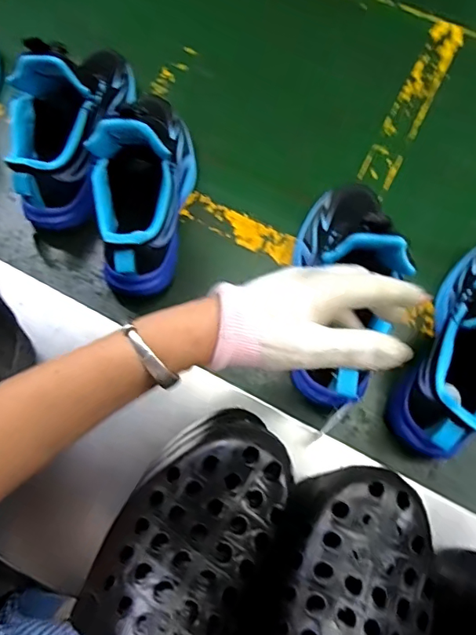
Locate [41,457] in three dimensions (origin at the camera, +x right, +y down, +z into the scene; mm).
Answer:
(-127, 90, 312)

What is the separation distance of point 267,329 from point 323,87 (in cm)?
53.4

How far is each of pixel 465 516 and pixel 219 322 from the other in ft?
1.276

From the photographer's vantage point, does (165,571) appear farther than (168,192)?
No

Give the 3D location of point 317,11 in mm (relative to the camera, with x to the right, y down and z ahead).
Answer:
(115, -443, 711)

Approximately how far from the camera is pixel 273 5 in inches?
27.93

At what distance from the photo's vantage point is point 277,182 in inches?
28.49

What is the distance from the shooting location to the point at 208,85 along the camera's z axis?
0.663m

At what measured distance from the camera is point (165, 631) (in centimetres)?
23.9

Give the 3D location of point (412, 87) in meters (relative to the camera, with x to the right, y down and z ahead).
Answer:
(0.234, -0.309, 0.666)

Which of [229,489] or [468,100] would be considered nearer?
[229,489]

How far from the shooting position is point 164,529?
10.63 inches

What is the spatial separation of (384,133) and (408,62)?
14.2 cm

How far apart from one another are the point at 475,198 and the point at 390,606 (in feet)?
1.672

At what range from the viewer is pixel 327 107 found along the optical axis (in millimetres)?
697

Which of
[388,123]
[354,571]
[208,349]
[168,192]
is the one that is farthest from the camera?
[388,123]

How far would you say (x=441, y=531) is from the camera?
20.49 inches

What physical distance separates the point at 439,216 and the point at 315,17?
352 millimetres

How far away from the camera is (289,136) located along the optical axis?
70.3 centimetres

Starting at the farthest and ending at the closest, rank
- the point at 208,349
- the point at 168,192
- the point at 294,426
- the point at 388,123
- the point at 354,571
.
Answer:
1. the point at 388,123
2. the point at 294,426
3. the point at 168,192
4. the point at 208,349
5. the point at 354,571

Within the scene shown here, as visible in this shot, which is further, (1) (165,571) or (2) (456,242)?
(2) (456,242)

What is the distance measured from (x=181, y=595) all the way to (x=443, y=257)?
0.481 meters

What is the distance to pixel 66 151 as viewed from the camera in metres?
0.504
